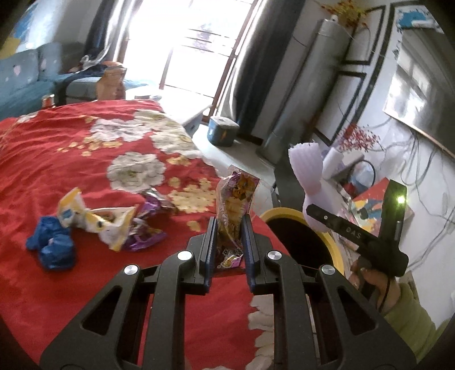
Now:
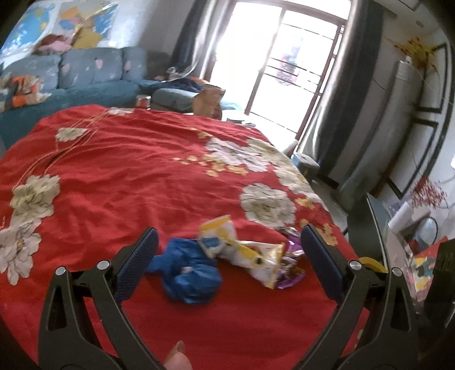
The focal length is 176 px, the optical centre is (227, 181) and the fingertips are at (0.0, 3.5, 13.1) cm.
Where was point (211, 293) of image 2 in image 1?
[65, 257]
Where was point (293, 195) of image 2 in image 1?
[165, 156]
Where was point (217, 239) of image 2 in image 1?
[69, 210]
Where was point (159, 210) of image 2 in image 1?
[40, 198]
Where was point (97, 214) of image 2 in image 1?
[5, 215]
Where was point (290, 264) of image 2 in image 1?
[138, 225]
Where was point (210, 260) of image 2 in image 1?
[66, 230]
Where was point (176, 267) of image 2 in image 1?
[43, 240]
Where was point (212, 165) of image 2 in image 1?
[89, 146]
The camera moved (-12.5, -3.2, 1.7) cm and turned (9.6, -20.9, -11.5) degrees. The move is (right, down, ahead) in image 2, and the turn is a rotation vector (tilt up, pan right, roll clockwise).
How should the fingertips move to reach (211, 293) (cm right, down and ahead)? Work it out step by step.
Same point in image 1: (65, 257)
Lens distortion: too large to triangulate
Depth ≈ 14.4 cm
Right of the camera ≈ -1.5 cm
Down from the camera ≈ 10.8 cm
From the fingertips = (right, down, depth) - fingertips = (-1.5, 10.8, 14.4) - (0.0, 3.5, 13.1) = (-1.5, 7.3, 1.3) cm
Between the fingers? no
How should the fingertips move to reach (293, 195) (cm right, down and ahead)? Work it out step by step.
Same point in image 1: (165, 156)
Lens distortion: too large to triangulate
Depth ≈ 34.1 cm
Right of the camera ≈ 13.6 cm
Down from the camera ≈ 3.0 cm
From the fingertips = (right, down, depth) - fingertips = (13.6, 3.0, 34.1) - (0.0, 3.5, 13.1) = (13.6, -0.5, 21.0) cm
Between the fingers? no
